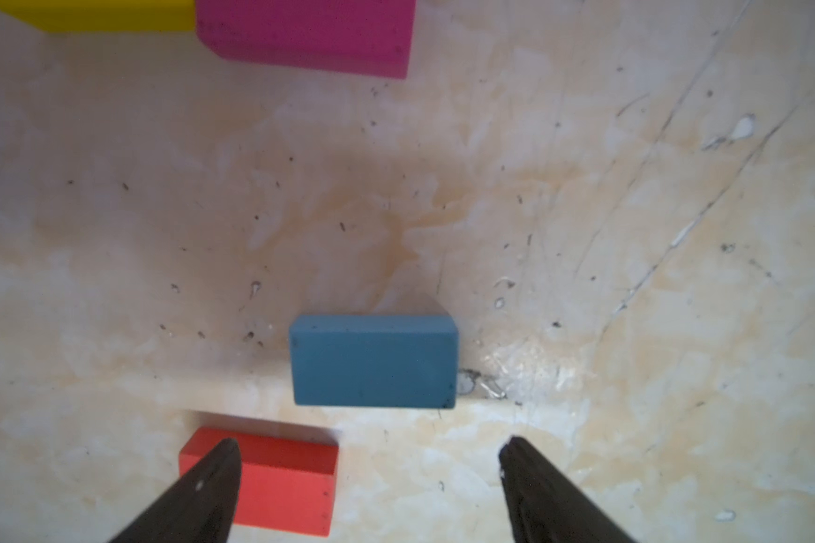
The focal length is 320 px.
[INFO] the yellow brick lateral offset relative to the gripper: 80mm to the left
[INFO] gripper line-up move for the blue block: 3mm to the left; 16mm up
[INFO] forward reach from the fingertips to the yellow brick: 55mm
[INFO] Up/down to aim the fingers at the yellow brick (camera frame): up
